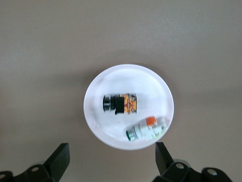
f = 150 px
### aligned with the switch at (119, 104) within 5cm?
Yes.

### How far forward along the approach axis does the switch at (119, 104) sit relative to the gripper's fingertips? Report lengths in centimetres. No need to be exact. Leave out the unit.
13

